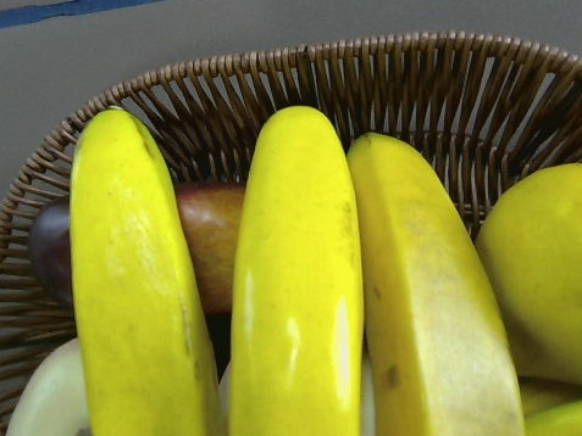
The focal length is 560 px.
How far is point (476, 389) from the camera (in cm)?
15.3
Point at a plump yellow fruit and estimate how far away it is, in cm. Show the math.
Position in the image: (569, 244)
Edge pixels: (569, 165), (569, 381)
Span in the image = 381 - 165 = 216 px
Actual span ≈ 7.0 cm
Distance from the camera = focal length * actual span / span in the image = 560 * 7.0 / 216 = 18.1 cm
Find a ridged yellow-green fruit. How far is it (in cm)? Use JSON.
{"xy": [294, 398], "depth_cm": 14.5}
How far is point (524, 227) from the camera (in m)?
0.183
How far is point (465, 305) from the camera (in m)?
0.166
